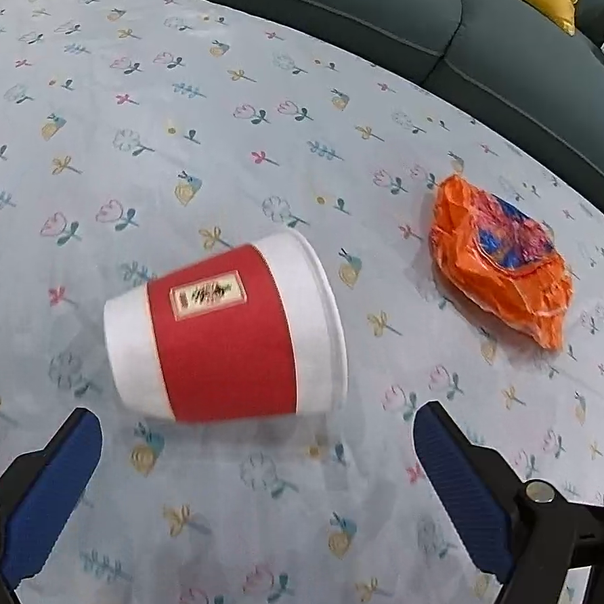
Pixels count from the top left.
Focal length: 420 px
Operator: Would the crumpled orange wrapper survive a crop that discards the right half of the image?
1. no
2. yes
Robot: 1
Operator: To tow the crumpled orange wrapper toward the nearer side edge of the picture, do you pull it right?
1. no
2. yes
Robot: 2
